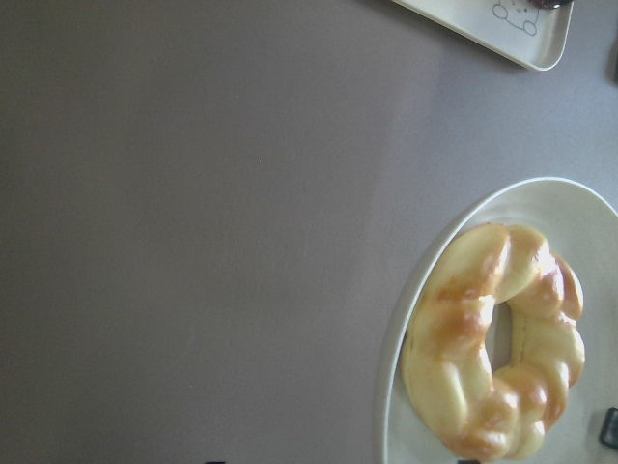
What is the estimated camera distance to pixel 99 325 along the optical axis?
0.30 meters

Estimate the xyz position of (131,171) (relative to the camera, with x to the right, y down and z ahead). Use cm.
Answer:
(-11.8, -4.2, 29.8)

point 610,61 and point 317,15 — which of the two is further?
point 610,61

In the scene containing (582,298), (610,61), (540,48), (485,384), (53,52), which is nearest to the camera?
(485,384)

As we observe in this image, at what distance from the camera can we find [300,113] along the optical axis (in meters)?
0.34

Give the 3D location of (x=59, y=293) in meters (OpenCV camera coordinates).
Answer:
(-0.160, 0.038, 0.287)

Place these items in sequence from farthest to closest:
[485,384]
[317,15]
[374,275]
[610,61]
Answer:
[610,61]
[374,275]
[317,15]
[485,384]

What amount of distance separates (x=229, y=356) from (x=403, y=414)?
0.622 ft

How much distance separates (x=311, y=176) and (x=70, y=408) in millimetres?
234

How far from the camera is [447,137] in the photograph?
40.6cm

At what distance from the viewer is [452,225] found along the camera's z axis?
0.640ft

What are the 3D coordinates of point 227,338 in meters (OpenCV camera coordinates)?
(-0.062, 0.078, 0.337)

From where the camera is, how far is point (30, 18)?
266 millimetres

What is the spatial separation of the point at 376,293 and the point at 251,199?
0.14 meters

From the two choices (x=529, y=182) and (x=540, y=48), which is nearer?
(x=529, y=182)

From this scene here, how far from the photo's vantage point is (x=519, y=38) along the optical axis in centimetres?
42.8

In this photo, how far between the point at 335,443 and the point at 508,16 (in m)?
0.42

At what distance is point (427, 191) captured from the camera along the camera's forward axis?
0.40 m

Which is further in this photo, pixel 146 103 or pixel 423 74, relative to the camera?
pixel 423 74

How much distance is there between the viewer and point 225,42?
0.32 meters

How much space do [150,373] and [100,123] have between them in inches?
6.80

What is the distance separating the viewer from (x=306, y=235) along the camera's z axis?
1.172 feet

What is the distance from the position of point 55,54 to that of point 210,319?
200mm
